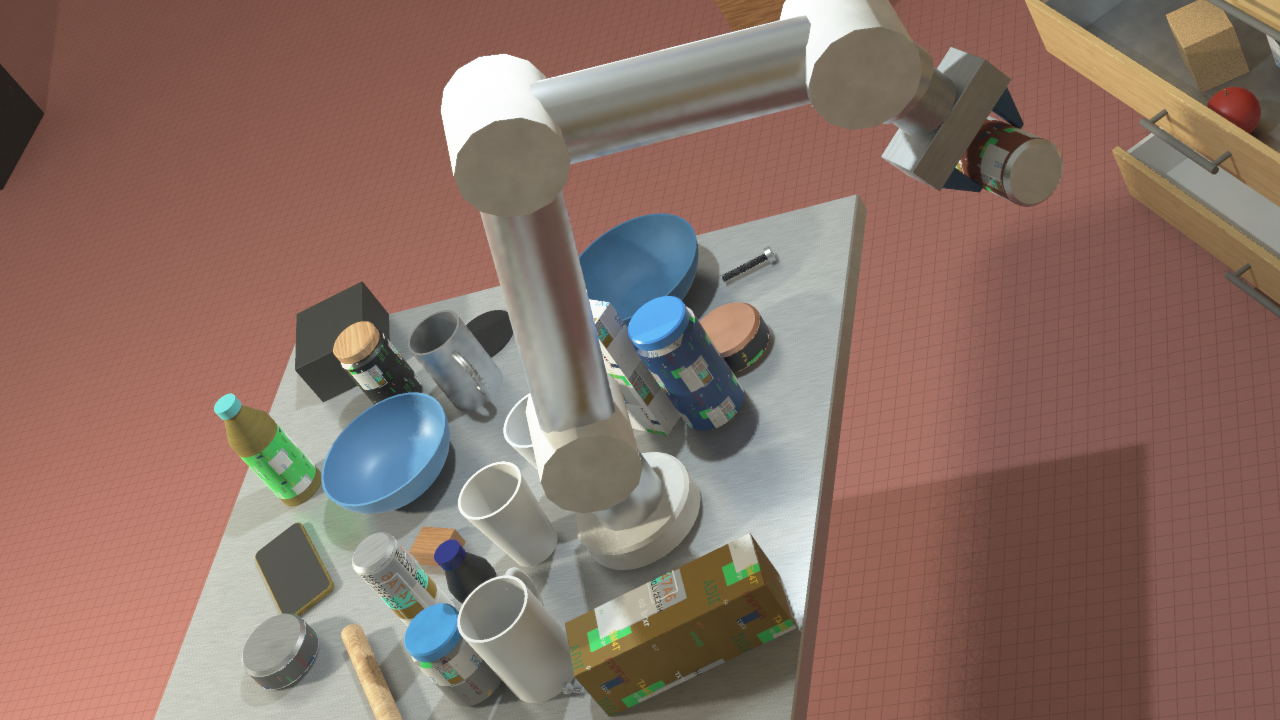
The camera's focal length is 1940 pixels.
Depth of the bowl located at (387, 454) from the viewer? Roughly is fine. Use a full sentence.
Measured from the camera, the bowl located at (387, 454) is 2.4 m away.
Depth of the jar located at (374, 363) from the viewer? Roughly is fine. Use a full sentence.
Measured from the camera, the jar located at (374, 363) is 2.4 m away.
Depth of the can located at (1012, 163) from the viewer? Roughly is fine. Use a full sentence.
Measured from the camera, the can located at (1012, 163) is 1.8 m away.
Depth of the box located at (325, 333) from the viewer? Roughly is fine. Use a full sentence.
Measured from the camera, the box located at (325, 333) is 2.5 m away.
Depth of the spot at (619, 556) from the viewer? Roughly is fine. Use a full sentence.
Measured from the camera, the spot at (619, 556) is 2.0 m away.
